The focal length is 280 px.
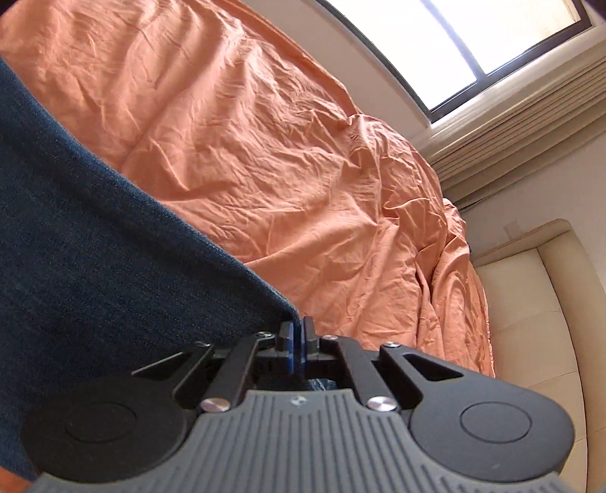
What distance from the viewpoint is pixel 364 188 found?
1.575 ft

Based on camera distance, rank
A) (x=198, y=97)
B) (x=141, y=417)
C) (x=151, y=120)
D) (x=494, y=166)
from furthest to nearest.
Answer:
(x=494, y=166), (x=198, y=97), (x=151, y=120), (x=141, y=417)

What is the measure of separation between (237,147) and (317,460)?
0.33m

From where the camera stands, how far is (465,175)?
1308 mm

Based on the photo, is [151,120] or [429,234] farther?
[429,234]

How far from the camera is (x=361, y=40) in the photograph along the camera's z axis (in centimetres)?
108.9

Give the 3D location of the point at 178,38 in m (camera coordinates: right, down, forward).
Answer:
(-0.192, -0.338, 0.314)

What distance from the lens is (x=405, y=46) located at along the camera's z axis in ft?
3.73

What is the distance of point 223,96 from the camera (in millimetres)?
334

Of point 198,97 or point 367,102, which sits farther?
point 367,102

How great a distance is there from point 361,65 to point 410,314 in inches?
49.62

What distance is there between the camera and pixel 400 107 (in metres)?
1.27

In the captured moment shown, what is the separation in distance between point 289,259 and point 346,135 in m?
0.38

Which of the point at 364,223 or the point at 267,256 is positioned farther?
the point at 364,223

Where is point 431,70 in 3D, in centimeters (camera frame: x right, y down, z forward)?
(72.1, -102.8, 120.5)

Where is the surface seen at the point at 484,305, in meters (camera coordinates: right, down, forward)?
(0.788, 0.212, 1.027)

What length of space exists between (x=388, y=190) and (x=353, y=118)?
0.21 meters

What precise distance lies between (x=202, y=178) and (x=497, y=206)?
1593 millimetres

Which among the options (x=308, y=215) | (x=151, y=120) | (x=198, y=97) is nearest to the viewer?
(x=151, y=120)

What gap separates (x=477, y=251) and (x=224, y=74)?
1.41 m

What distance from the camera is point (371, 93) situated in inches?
48.37

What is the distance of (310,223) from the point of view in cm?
35.1

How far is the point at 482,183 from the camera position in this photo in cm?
129.6
